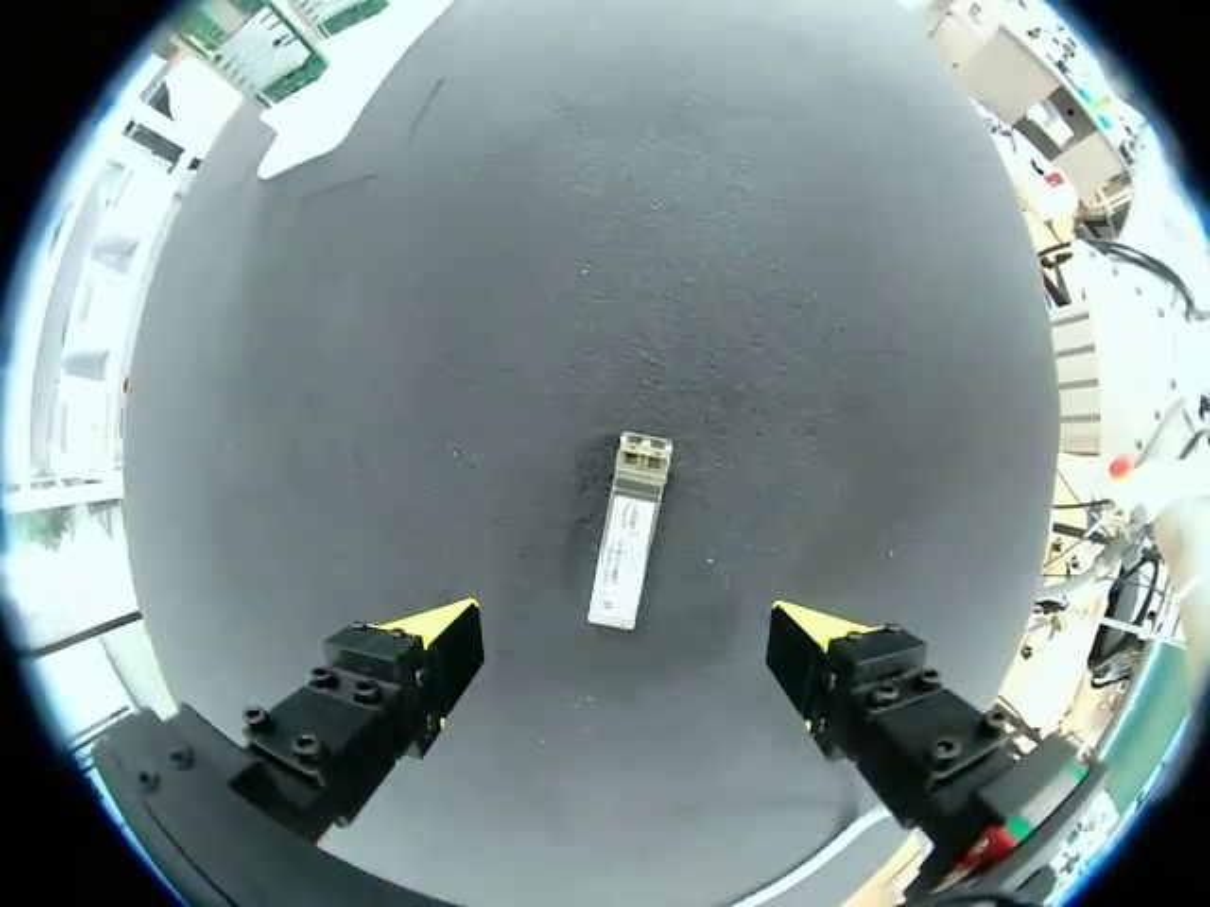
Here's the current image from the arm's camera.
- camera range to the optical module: 11 centimeters
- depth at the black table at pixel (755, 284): 11 centimeters
